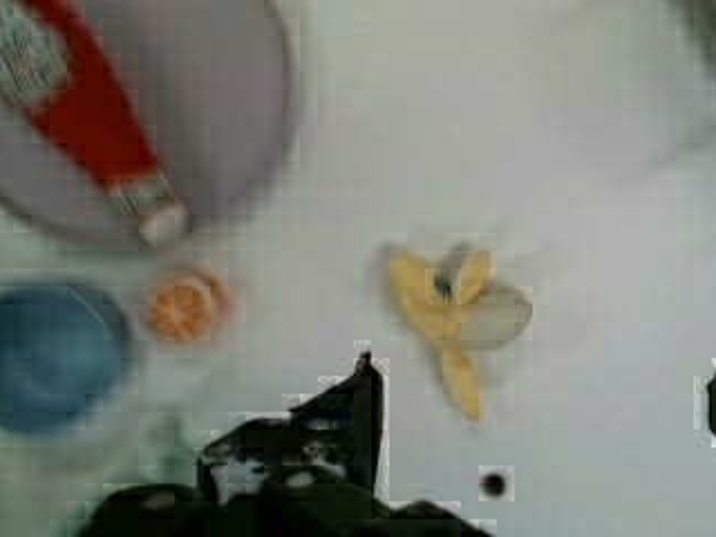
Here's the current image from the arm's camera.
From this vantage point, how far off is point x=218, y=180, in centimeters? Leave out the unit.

48.1

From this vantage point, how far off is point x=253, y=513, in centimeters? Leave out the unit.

10.3

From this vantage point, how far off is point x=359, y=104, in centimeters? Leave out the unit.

50.0

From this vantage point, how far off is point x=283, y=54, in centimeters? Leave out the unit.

47.7

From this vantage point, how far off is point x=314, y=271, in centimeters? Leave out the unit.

50.1

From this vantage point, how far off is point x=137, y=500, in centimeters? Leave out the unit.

9.9

